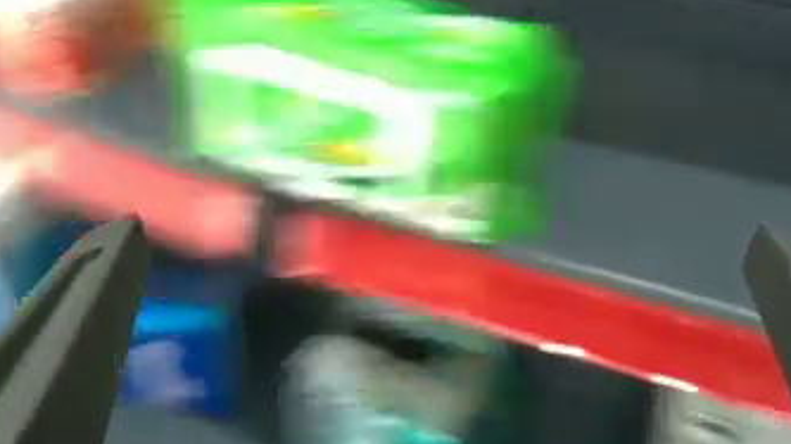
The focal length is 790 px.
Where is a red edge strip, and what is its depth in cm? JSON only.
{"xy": [682, 350], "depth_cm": 39.4}
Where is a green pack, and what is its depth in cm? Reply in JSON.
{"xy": [376, 98], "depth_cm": 37.4}
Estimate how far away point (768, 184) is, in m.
0.482
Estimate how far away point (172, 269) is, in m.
0.790
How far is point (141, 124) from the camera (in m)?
0.495
